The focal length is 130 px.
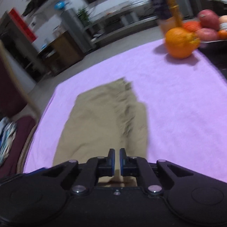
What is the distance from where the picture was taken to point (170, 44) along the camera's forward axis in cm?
31.2

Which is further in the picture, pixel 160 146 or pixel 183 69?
pixel 183 69

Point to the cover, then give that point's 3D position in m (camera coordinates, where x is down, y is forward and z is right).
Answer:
(185,113), at (-0.001, 0.233, 0.143)

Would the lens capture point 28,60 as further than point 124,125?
Yes

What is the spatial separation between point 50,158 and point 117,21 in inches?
87.75

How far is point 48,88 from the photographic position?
2.17m

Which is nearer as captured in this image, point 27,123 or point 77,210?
point 77,210

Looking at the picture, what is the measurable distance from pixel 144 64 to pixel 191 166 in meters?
0.35

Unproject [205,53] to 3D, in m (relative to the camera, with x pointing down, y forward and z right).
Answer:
(-0.203, 0.314, 0.295)

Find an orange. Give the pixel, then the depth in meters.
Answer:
[179,43], 0.286 meters

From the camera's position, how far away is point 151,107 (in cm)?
28.4

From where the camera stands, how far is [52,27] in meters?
1.94

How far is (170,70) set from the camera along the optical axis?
0.34 meters

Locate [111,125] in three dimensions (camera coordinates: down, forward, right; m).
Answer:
(0.023, 0.249, -0.004)

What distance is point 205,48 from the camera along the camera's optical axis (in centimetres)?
29.5

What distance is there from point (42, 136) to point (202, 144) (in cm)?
50.0

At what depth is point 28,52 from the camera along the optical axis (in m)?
3.06

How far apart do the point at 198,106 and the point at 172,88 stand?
0.08 meters

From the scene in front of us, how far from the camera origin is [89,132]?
25.4 centimetres

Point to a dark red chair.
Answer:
(1, 78)
